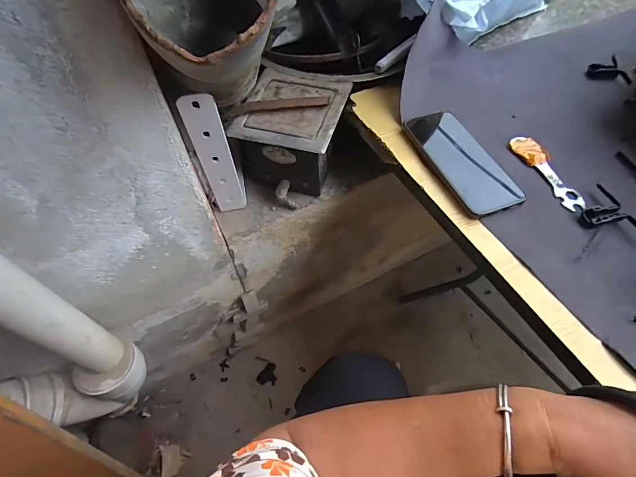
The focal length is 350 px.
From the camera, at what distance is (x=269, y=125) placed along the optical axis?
0.456 m

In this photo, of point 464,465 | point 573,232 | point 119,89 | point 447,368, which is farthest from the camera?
point 447,368

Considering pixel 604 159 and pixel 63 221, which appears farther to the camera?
pixel 604 159

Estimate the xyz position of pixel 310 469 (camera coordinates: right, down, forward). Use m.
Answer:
(-0.005, 0.164, 0.252)

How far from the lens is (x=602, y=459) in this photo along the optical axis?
0.201 meters

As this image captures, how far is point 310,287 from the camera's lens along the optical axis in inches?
29.90

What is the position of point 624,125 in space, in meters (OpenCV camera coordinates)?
(0.422, -0.156, 0.488)

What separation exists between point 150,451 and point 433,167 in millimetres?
745

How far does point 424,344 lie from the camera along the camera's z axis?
0.816m

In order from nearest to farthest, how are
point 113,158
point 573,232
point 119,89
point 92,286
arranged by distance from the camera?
point 119,89
point 113,158
point 573,232
point 92,286

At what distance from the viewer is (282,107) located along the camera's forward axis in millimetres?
470

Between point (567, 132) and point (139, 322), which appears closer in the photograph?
point (567, 132)

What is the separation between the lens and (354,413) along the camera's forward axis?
0.274m

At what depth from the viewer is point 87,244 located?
1.251 feet

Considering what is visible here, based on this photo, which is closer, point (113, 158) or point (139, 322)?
point (113, 158)

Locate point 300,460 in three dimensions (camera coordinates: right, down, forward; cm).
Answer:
(-1.3, 15.8, 25.3)

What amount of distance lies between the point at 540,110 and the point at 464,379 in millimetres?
558

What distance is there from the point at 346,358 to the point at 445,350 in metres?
0.501

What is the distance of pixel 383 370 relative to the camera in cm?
37.8

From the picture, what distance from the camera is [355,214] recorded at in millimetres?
607

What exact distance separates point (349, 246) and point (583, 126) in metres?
0.410

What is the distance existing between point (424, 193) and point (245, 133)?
0.766ft

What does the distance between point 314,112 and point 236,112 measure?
0.334ft
